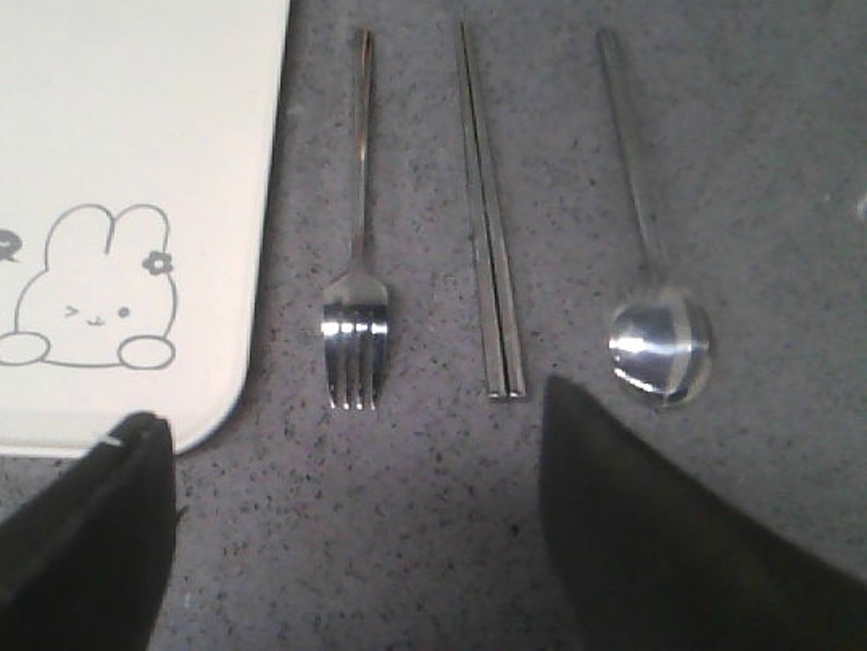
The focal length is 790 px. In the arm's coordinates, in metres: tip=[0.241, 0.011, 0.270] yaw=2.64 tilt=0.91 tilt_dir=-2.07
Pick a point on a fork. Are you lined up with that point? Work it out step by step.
Fork: at (353, 324)
Spot straight below the gripper: (371, 608)
Error right in the image ~ -0.005 m
Error up in the image ~ 0.096 m
Image right, in the arm's axes = (cos(yaw), sin(yaw)) = (cos(2.64), sin(2.64)) = (-0.877, 0.481)
Image up, in the arm's axes = (-sin(yaw), cos(yaw)) = (-0.481, -0.877)
Move = error right * image right + error up * image up = -0.005 * (-0.877, 0.481) + 0.096 * (-0.481, -0.877) = (-0.042, -0.087) m
Target = tip + move = (0.241, 0.011) + (-0.042, -0.087) = (0.199, -0.076) m
Length of the move = sqrt((-0.042)**2 + (-0.087)**2) = 0.097 m
Lined up (within 0.02 m)? 0.097 >= 0.02, so no
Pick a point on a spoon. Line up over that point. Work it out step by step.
Spoon: at (661, 335)
Spot straight below the gripper: (371, 608)
Error right in the image ~ 0.109 m
Error up in the image ~ 0.091 m
Image right, in the arm's axes = (cos(yaw), sin(yaw)) = (cos(2.64), sin(2.64)) = (-0.877, 0.481)
Image up, in the arm's axes = (-sin(yaw), cos(yaw)) = (-0.481, -0.877)
Move = error right * image right + error up * image up = 0.109 * (-0.877, 0.481) + 0.091 * (-0.481, -0.877) = (-0.139, -0.027) m
Target = tip + move = (0.241, 0.011) + (-0.139, -0.027) = (0.102, -0.016) m
Length of the move = sqrt((-0.139)**2 + (-0.027)**2) = 0.142 m
Already lined up (within 0.02 m)? 0.142 >= 0.02, so no
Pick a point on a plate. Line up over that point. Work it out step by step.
Plate: at (63, 82)
Spot straight below the gripper: (371, 608)
Error right in the image ~ -0.132 m
Error up in the image ~ 0.216 m
Image right, in the arm's axes = (cos(yaw), sin(yaw)) = (cos(2.64), sin(2.64)) = (-0.877, 0.481)
Image up, in the arm's axes = (-sin(yaw), cos(yaw)) = (-0.481, -0.877)
Move = error right * image right + error up * image up = -0.132 * (-0.877, 0.481) + 0.216 * (-0.481, -0.877) = (0.012, -0.253) m
Target = tip + move = (0.241, 0.011) + (0.012, -0.253) = (0.253, -0.242) m
Length of the move = sqrt(0.012**2 + (-0.253)**2) = 0.253 m
Already lined up (within 0.02 m)? 0.253 >= 0.02, so no
